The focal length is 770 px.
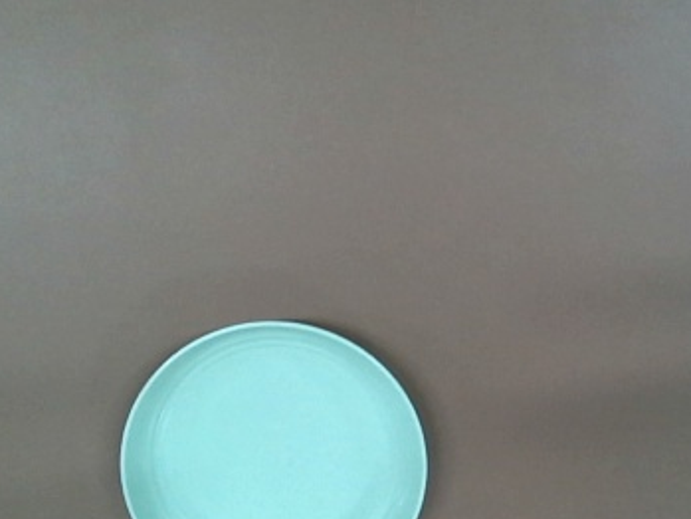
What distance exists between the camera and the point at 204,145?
1.621 feet

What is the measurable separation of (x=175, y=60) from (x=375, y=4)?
0.127 m

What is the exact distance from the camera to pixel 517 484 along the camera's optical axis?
1.684 feet

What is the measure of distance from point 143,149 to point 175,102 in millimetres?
36

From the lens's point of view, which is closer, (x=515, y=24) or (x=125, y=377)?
(x=515, y=24)

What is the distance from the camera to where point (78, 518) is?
0.527 m

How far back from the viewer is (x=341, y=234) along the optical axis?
0.498m

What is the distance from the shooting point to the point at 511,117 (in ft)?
1.592

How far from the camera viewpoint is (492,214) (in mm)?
493

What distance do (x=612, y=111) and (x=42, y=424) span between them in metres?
0.427

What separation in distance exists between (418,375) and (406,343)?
0.023m

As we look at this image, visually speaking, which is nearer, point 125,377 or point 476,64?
point 476,64

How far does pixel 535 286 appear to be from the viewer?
0.497 meters

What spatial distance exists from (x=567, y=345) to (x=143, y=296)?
28.1cm

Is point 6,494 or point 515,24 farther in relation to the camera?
point 6,494

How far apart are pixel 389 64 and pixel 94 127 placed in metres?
0.188

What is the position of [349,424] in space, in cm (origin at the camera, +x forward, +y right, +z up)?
(50.8, 0.3, -11.1)

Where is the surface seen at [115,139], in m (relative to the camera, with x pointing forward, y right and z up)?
(0.496, -0.143, 0.074)

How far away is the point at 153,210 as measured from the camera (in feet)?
1.641

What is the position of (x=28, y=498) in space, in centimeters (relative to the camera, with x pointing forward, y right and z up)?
(52.7, -21.7, -16.4)

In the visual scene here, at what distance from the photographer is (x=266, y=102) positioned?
0.490 m
